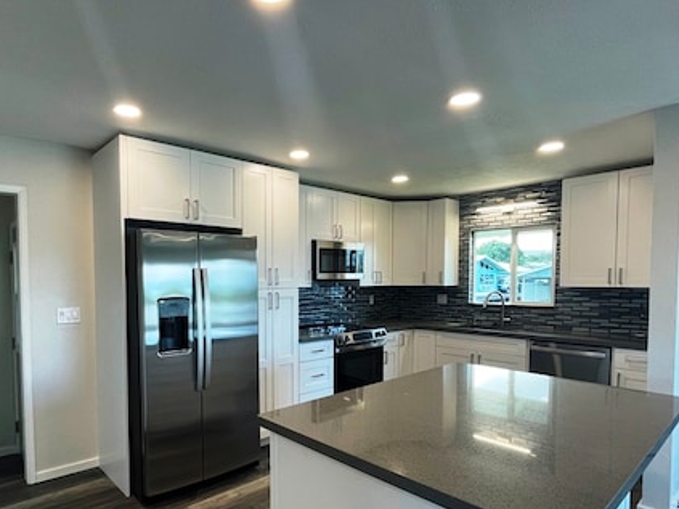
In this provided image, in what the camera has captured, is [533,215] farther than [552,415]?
Yes

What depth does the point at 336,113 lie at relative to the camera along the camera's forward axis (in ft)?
8.84

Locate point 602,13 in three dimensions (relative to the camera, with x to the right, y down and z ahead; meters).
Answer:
(0.92, -0.85, 1.88)

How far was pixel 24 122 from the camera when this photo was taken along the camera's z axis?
2.56 m

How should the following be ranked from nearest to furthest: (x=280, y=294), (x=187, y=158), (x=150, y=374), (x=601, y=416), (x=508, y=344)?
1. (x=601, y=416)
2. (x=150, y=374)
3. (x=187, y=158)
4. (x=280, y=294)
5. (x=508, y=344)

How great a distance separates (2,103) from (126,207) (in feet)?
2.76

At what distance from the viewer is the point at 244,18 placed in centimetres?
171

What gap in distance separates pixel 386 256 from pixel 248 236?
98.1 inches

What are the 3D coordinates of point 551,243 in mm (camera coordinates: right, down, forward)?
(2080, -70, 4891)

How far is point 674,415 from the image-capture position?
1.83 metres

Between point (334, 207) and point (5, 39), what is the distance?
3342 millimetres

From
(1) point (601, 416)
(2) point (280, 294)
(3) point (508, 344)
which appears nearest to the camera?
(1) point (601, 416)

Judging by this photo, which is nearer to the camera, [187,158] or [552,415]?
[552,415]

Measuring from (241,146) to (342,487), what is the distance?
2.49 meters

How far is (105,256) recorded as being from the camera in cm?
290

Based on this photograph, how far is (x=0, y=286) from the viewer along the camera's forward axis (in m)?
3.29

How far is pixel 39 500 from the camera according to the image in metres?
2.47

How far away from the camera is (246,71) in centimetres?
210

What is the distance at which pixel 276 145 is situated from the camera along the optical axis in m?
3.23

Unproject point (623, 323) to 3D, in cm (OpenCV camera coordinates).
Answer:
(253, 67, 441)

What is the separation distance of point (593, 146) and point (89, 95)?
11.3 feet

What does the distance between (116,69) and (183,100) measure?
409 mm

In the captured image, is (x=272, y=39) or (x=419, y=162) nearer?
(x=272, y=39)
